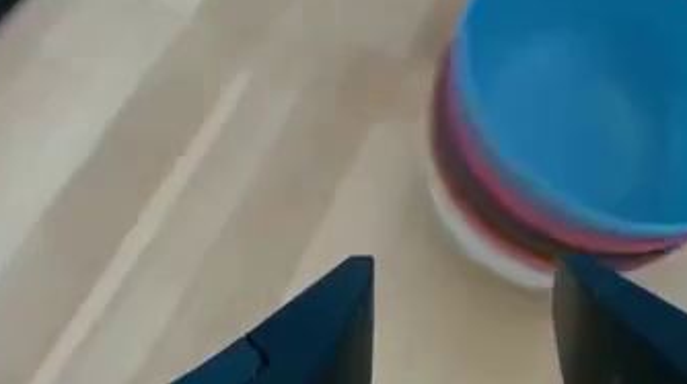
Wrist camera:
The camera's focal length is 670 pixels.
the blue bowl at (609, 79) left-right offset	Right 97 millimeters.
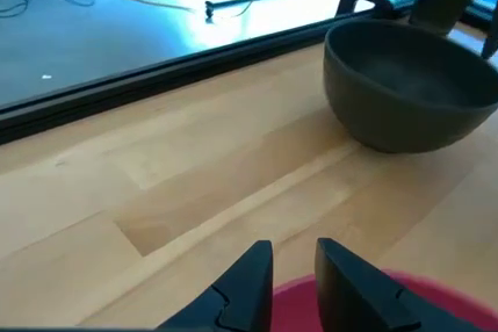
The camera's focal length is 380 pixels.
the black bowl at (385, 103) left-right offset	Right 85 millimeters.
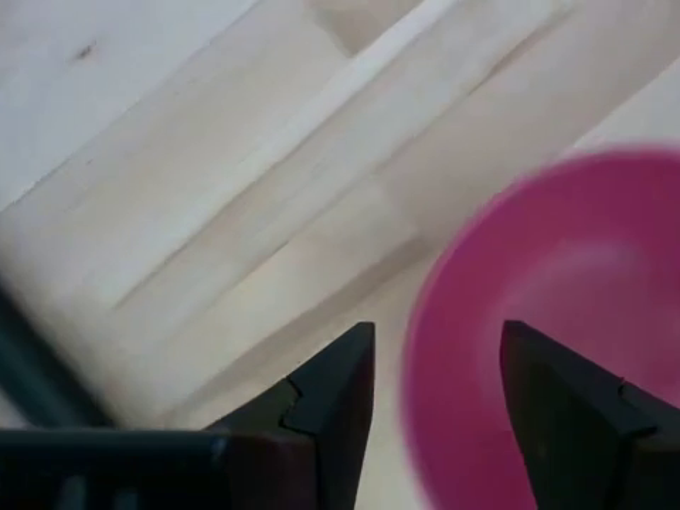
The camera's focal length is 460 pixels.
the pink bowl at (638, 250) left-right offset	Right 88 millimeters.
